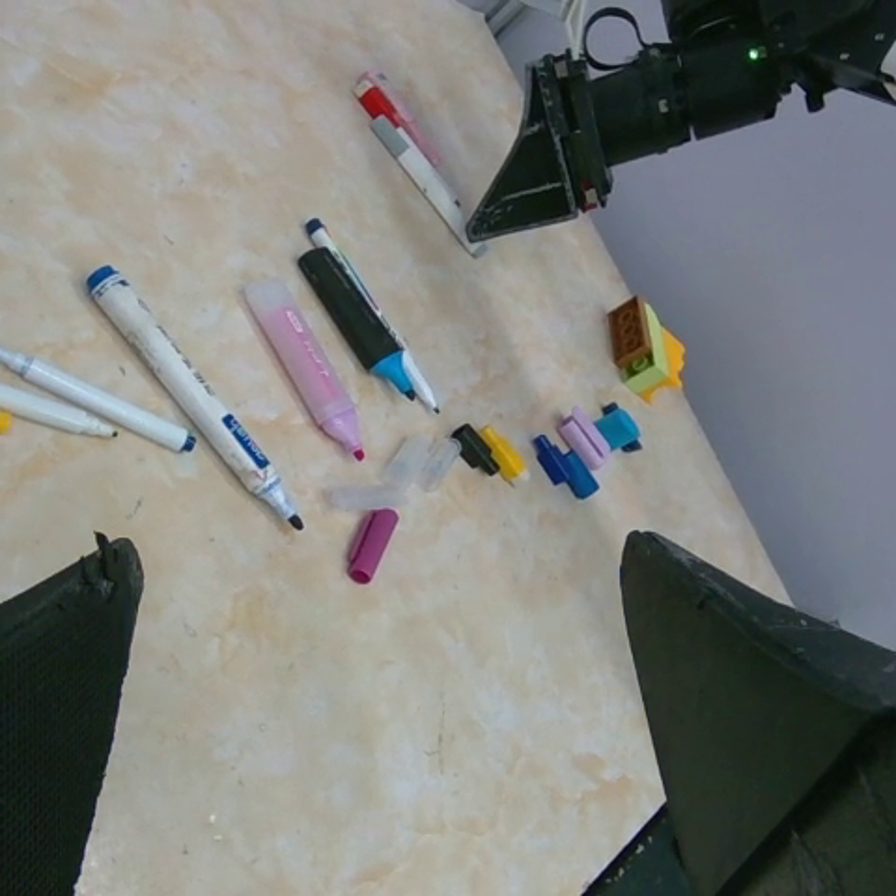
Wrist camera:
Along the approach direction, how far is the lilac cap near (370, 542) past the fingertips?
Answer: About 5.1 inches.
